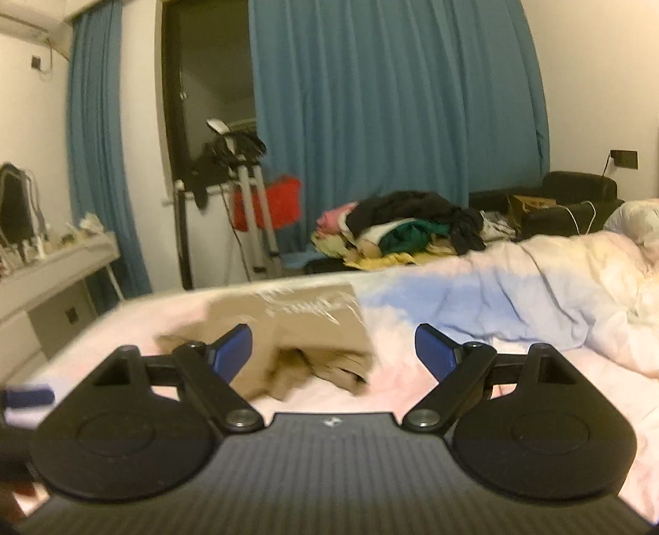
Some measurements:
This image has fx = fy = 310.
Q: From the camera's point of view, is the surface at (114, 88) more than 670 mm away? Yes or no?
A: yes
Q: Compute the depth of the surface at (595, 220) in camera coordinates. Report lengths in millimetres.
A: 915 mm
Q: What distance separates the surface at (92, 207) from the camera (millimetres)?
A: 1495 mm
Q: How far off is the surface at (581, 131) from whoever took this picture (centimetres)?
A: 117 cm
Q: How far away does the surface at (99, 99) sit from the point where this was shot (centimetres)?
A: 131 cm
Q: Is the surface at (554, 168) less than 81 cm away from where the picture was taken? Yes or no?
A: no
